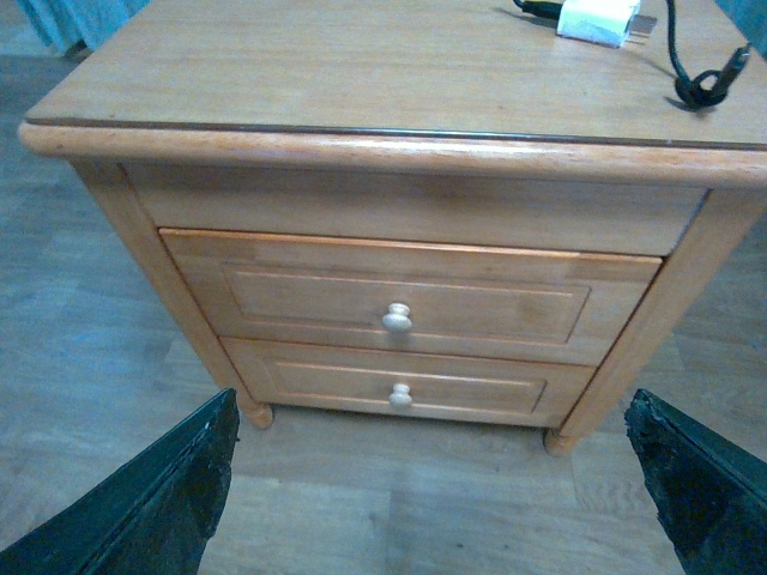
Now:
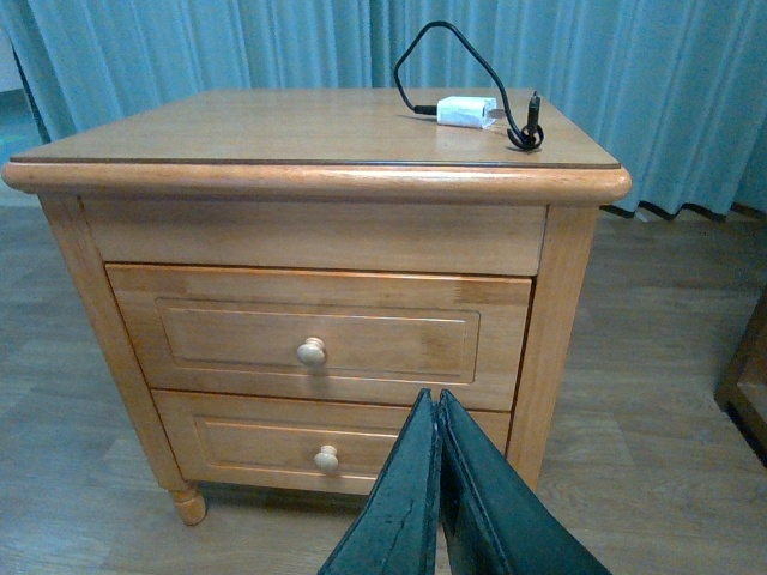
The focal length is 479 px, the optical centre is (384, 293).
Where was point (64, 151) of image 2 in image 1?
[90, 102]
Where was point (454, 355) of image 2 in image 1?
[551, 321]
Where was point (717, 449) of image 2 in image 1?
out of view
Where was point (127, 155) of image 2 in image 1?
[174, 113]
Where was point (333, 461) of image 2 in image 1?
[407, 400]
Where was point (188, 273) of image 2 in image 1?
[257, 241]
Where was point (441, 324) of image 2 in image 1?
[544, 295]
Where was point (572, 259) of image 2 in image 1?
[720, 243]
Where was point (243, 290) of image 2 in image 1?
[321, 259]
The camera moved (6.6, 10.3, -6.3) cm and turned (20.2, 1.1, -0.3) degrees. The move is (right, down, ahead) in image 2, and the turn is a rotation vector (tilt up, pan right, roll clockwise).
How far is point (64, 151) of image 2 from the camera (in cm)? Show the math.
Same point in image 1: (90, 102)
Lens distortion: small
Corrected for the turn = (90, 102) rotated by (-20.2, -1.1, 0.3) degrees = (99, 278)
Shift in y = 278 - 151 = 127 px
Pixels from centre = 278 - 293 = -15 px
Depth = (focal length · move down - pixels from centre · move ahead) / shift = (479 · 10.3 - (-15) · (-6.3)) / 127 = (4933.7 - 94.5) / 127 = 4839.2 / 127 = 38.1 cm
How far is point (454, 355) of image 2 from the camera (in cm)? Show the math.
Same point in image 1: (551, 321)
Lens distortion: small
Corrected for the turn = (551, 321) rotated by (-20.2, -1.1, 0.3) degrees = (554, 502)
Shift in y = 502 - 355 = 147 px
Pixels from centre = 502 - 293 = 209 px
Depth = (focal length · move down - pixels from centre · move ahead) / shift = (479 · 10.3 - 209 · (-6.3)) / 147 = (4933.7 - (-1316.7)) / 147 = 6250.4 / 147 = 42.5 cm
